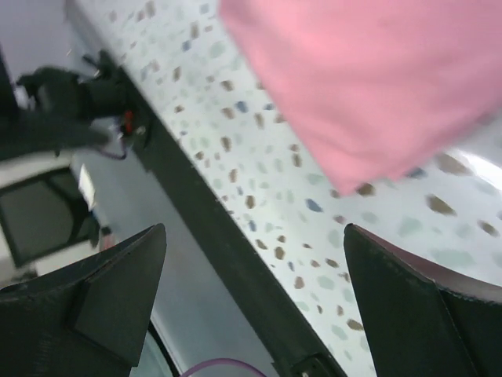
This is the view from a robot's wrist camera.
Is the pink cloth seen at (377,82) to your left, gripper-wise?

No

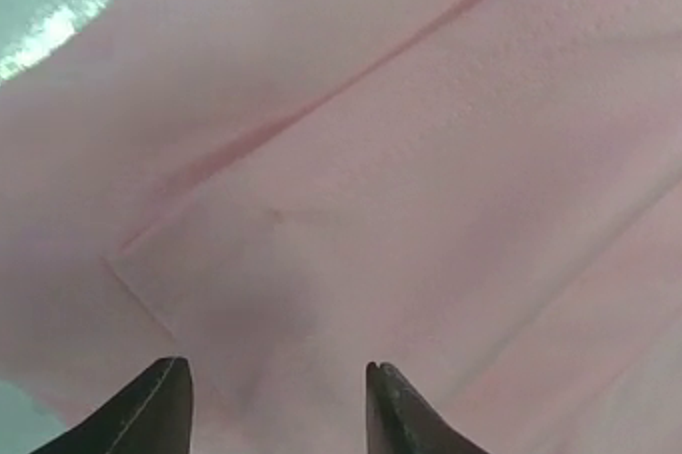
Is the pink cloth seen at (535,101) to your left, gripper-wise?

No

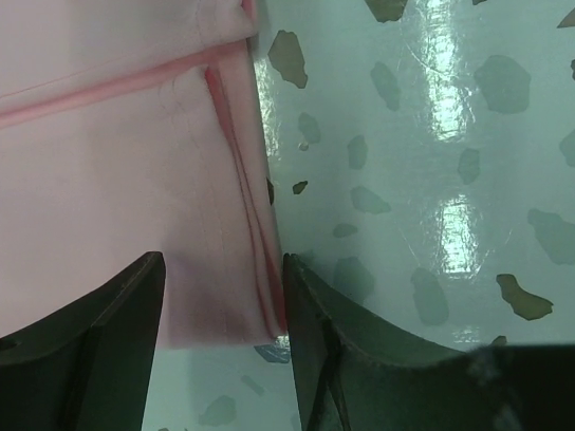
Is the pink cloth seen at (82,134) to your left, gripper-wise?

Yes

